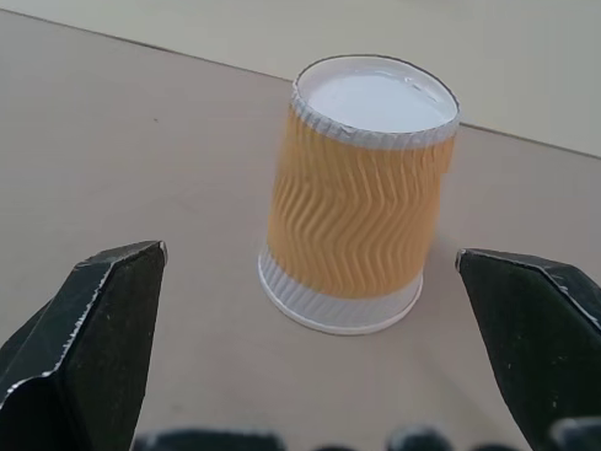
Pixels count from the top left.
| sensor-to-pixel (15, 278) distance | 193 mm |
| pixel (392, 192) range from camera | 151 mm |
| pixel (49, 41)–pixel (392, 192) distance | 344 mm |
